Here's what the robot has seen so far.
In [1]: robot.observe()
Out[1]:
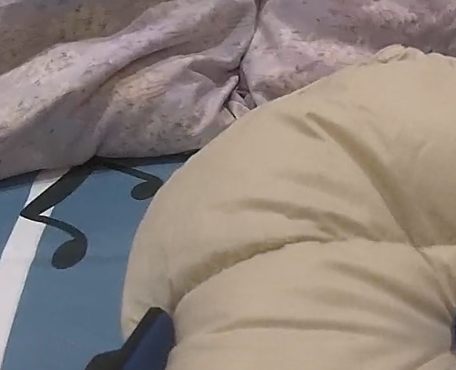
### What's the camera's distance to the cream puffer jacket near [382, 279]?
around 0.090 m

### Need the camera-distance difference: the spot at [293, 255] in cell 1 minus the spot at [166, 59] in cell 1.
around -0.174 m

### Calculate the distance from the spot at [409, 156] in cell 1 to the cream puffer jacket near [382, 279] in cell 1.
around 0.036 m

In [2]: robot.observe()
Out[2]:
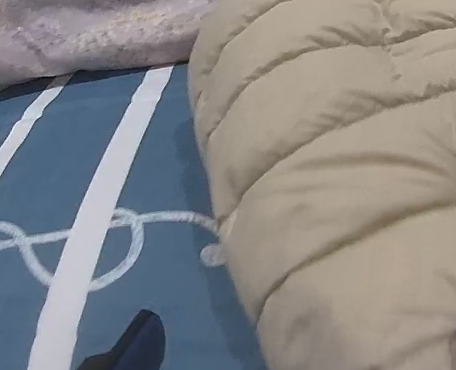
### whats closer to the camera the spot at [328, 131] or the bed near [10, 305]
the spot at [328, 131]

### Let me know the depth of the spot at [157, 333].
around 0.107 m

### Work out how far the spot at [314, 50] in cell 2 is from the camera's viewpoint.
around 0.183 m

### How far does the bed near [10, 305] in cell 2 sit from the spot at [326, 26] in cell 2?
around 0.241 m

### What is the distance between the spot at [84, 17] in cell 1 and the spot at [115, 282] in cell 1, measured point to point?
around 0.180 m

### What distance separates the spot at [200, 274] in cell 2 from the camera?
around 0.215 m

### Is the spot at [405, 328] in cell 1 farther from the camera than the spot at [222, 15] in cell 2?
no

